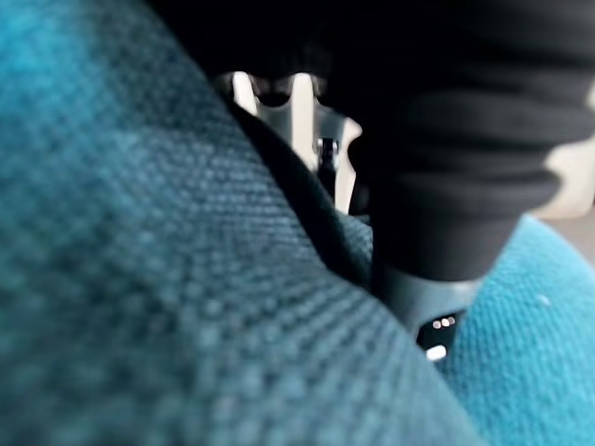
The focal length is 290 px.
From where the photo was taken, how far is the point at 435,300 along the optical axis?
72mm

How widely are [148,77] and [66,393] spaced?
0.200ft

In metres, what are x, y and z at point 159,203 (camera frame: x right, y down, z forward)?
(-0.026, -0.004, 0.056)

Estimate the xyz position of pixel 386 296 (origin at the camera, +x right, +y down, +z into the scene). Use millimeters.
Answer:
(25, 20, 78)

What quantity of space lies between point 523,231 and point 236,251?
10.7cm

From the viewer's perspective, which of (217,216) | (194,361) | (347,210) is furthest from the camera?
(347,210)

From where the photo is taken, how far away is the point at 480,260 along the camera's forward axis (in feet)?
0.212

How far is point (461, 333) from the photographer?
8.3cm

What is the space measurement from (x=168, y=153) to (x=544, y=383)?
108 millimetres

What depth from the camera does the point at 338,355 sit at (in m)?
0.051

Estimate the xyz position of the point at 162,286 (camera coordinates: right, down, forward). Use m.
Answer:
(-0.021, 0.010, 0.046)

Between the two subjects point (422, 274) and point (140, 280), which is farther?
point (422, 274)

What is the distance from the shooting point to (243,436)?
0.037 metres

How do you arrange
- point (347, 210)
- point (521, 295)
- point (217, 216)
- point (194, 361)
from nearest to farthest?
point (194, 361) < point (217, 216) < point (521, 295) < point (347, 210)

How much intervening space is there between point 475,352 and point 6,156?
0.112 m

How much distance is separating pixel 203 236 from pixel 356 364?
0.124ft

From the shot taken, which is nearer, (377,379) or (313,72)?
(377,379)

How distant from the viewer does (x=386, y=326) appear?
62 millimetres

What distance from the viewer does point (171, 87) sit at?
0.223 feet

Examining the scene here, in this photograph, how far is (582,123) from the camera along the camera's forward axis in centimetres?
5.2

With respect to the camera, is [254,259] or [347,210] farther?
[347,210]

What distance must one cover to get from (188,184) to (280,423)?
4.8cm

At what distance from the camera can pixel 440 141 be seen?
0.054 metres
